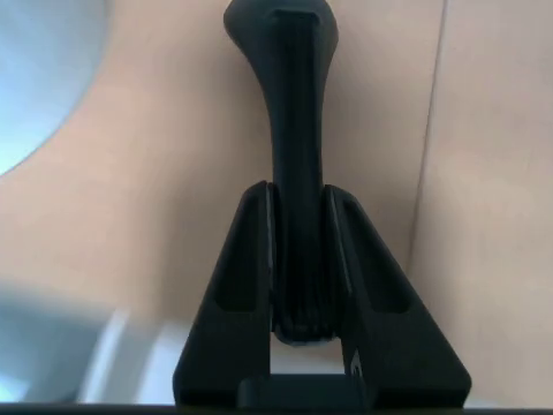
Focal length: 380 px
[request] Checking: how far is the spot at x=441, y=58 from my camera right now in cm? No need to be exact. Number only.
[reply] 20
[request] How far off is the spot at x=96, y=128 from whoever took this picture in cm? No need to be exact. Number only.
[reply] 18
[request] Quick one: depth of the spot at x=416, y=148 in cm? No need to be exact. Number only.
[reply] 18
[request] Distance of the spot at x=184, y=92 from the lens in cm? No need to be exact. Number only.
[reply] 19
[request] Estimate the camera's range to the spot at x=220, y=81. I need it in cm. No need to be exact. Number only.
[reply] 19
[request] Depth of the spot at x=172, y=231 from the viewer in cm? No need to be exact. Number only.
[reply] 17
